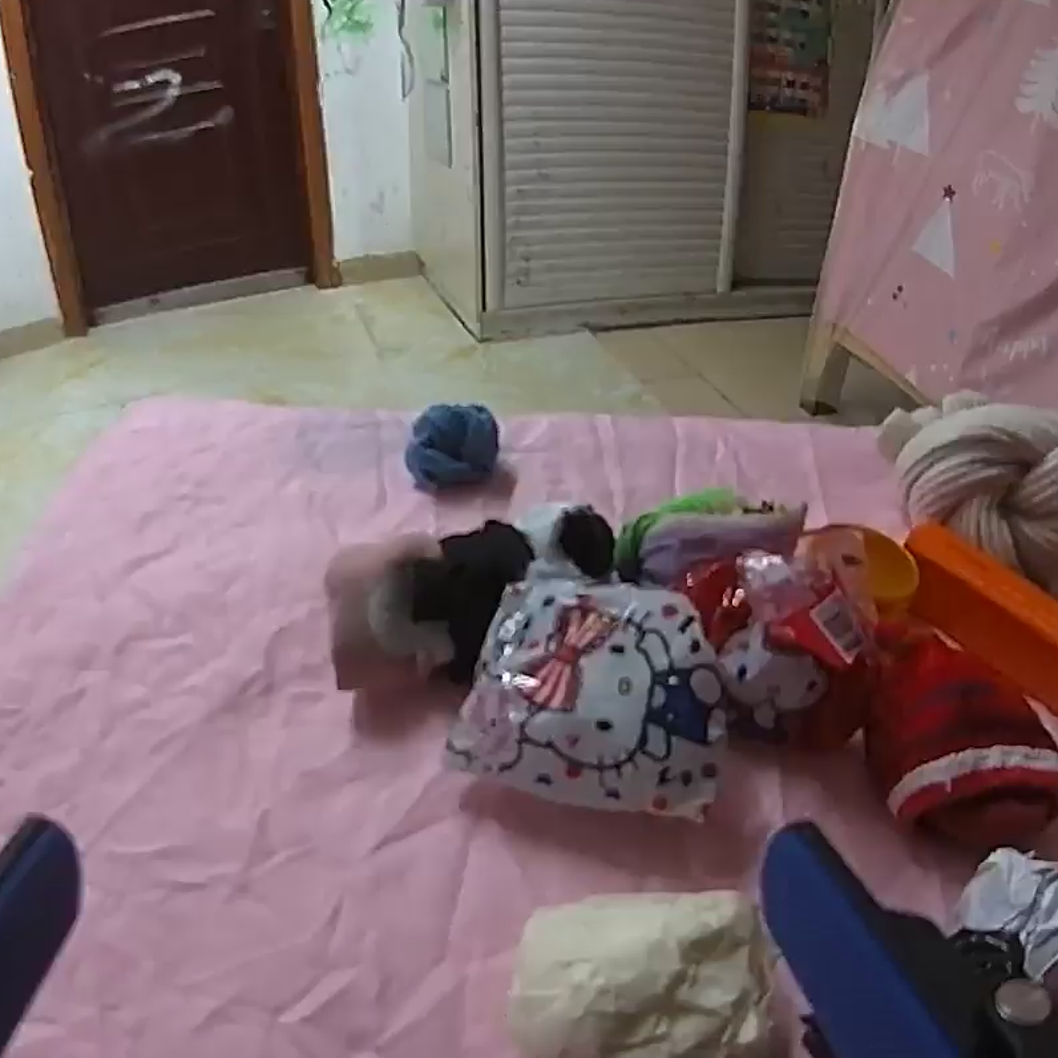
Going from the bottom of the image toward the top, which do you get to later: the crumpled cream paper ball @ (645,1009) or the blue yarn ball @ (455,444)? the blue yarn ball
Relative to the crumpled cream paper ball @ (645,1009), does the blue yarn ball @ (455,444) belong to the background or the foreground of the shot? the background
Sweeping your gaze down the frame from its upper edge, which would you notice first, the crumpled white paper ball @ (1025,916) or the blue yarn ball @ (455,444)? the blue yarn ball
If the blue yarn ball @ (455,444) tows the crumpled white paper ball @ (1025,916) behind it, which way is the pair heading in the image, left or right? left
If someone accidentally deleted half the image and the crumpled white paper ball @ (1025,916) survived, which half went, right or left? left
Taking x as the pixel column, increasing rightward, which object would argmin over x return: the crumpled cream paper ball @ (645,1009) or the blue yarn ball @ (455,444)? the blue yarn ball
